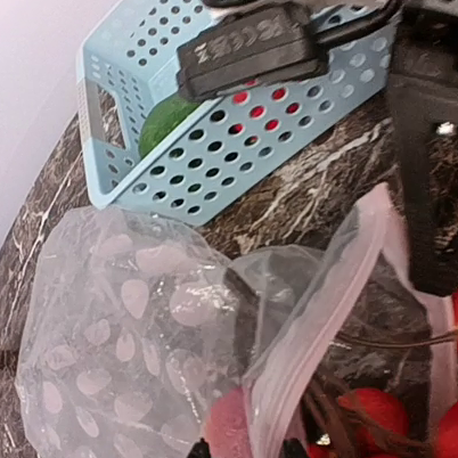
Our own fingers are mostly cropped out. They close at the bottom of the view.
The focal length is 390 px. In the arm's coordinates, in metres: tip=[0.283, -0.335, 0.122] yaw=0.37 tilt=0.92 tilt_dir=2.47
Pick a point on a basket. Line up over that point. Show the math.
Basket: at (240, 136)
Spot straight below the gripper: (337, 424)
Error right in the image ≈ -0.037 m
Error up in the image ≈ 0.144 m
Image right, in the arm's axes = (cos(yaw), sin(yaw)) = (cos(0.37), sin(0.37)) = (0.932, 0.362)
Image up, in the arm's axes = (-sin(yaw), cos(yaw)) = (-0.362, 0.932)
Move = error right · image right + error up · image up = -0.037 · (0.932, 0.362) + 0.144 · (-0.362, 0.932) = (-0.087, 0.121) m
Goal = tip + move = (0.283, -0.335) + (-0.087, 0.121) = (0.196, -0.214) m
Length of the move = √((-0.087)² + 0.121²) = 0.149 m
Lined up to begin with (within 0.02 m)? 0.149 ≥ 0.02, so no
